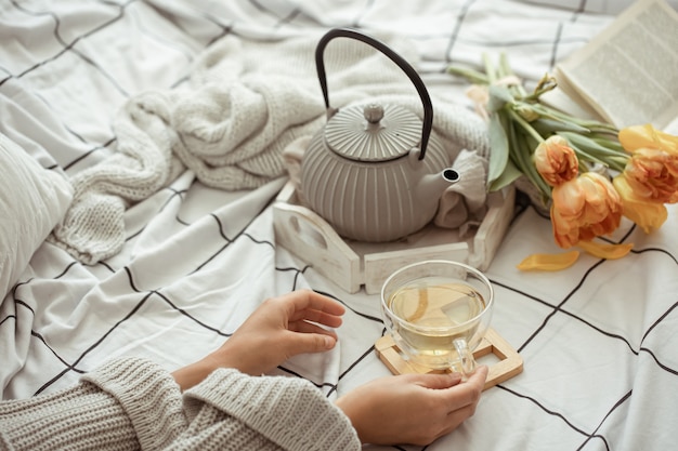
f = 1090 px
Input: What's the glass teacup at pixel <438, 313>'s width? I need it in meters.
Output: 0.108 m
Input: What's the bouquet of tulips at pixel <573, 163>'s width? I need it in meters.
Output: 0.173 m
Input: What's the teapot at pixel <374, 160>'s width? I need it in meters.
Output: 0.151 m
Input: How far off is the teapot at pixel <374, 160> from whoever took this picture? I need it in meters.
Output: 1.116 m
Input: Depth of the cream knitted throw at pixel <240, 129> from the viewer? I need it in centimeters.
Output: 126.7 cm
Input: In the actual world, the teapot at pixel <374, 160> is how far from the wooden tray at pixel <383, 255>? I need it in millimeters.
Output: 101 mm
